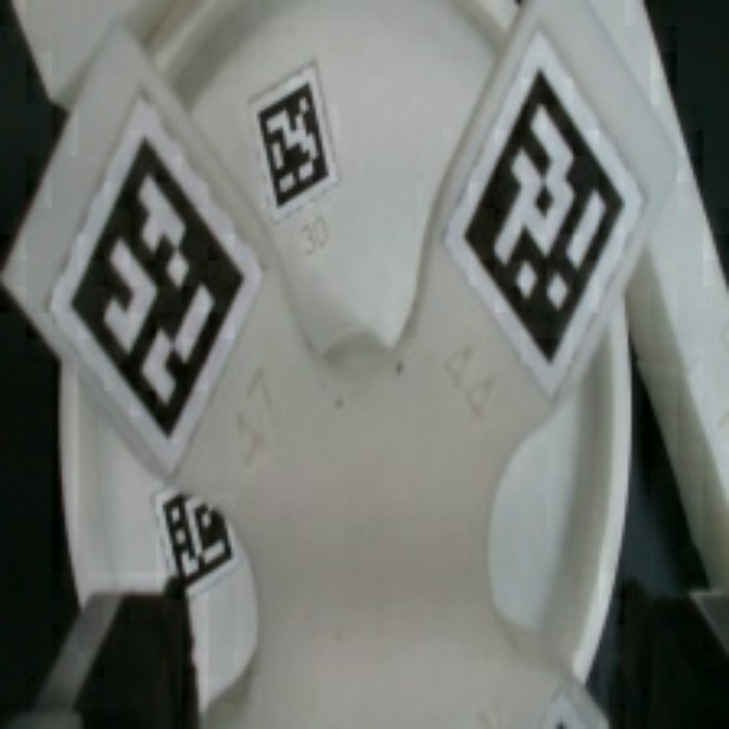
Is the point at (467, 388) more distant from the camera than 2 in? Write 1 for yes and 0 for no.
1
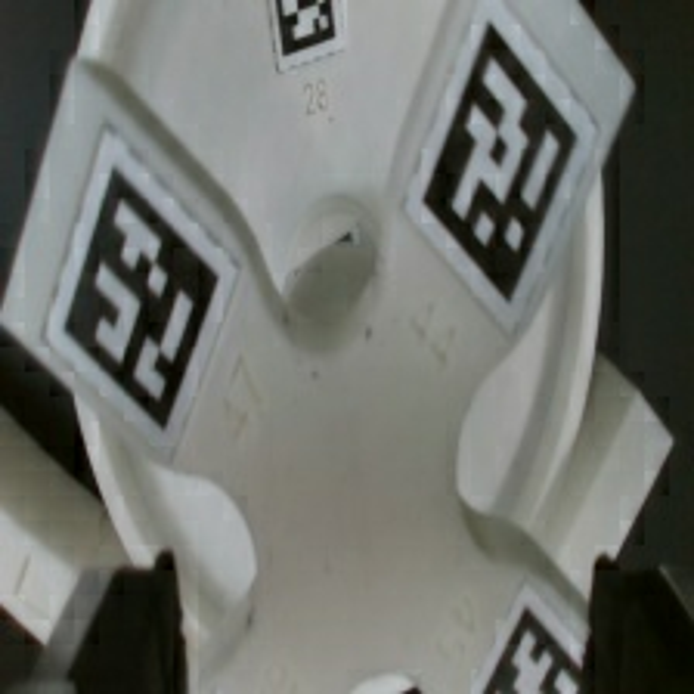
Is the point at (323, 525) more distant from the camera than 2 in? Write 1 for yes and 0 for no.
1
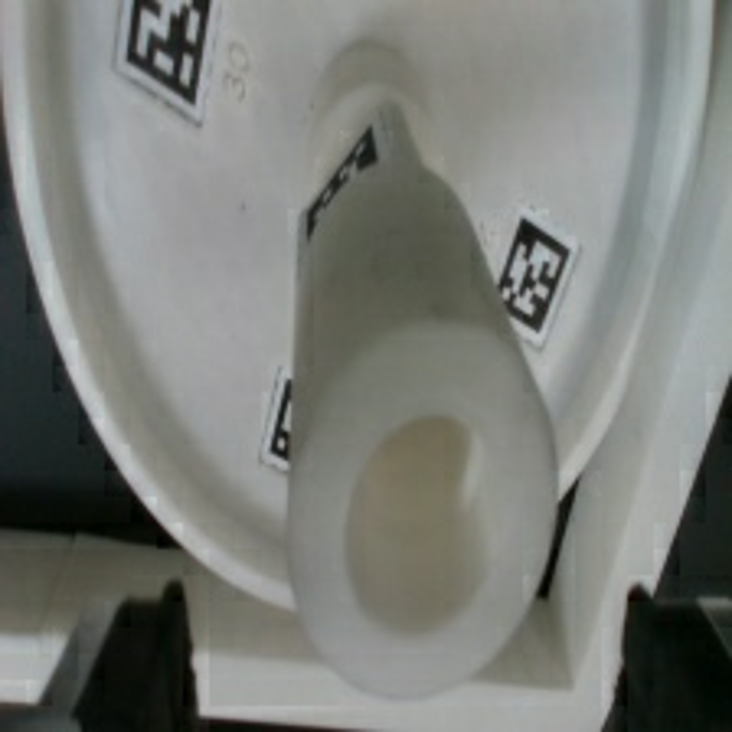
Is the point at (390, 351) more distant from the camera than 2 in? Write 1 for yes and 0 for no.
1
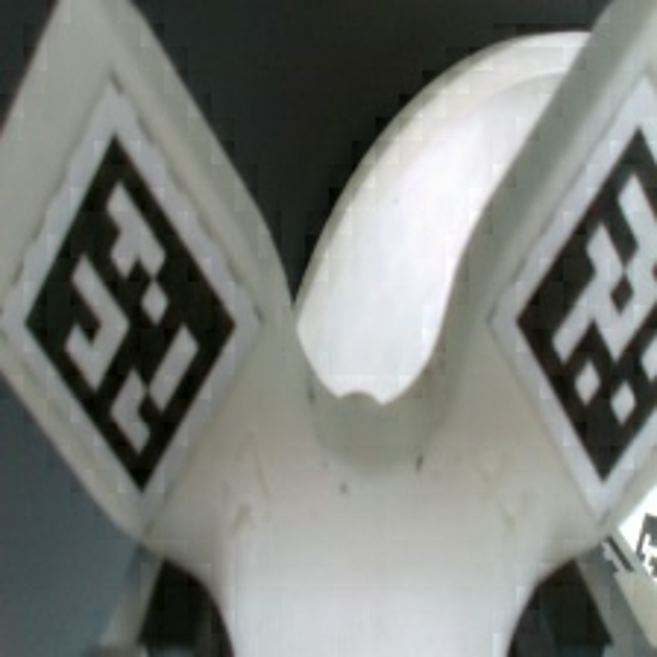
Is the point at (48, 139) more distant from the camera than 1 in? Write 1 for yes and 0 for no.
1
